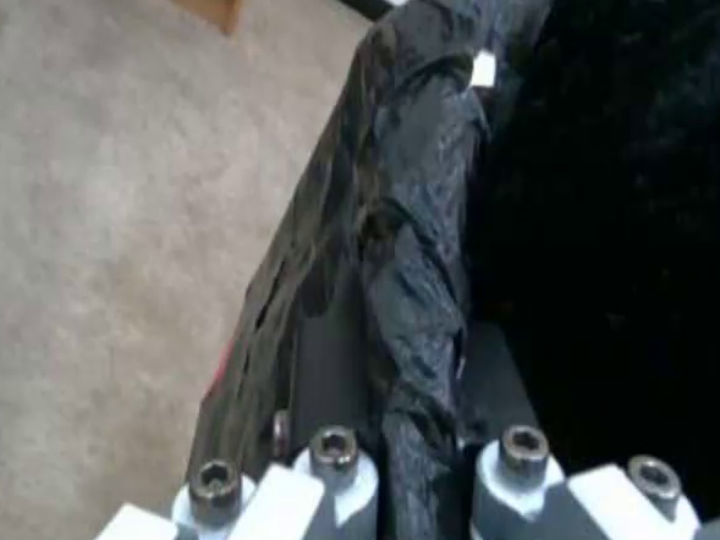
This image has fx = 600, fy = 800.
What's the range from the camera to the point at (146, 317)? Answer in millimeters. 594 mm
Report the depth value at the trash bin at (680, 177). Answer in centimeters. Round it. 19 cm
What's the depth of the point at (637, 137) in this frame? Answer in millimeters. 186 mm
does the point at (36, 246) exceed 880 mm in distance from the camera no
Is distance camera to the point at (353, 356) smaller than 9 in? yes
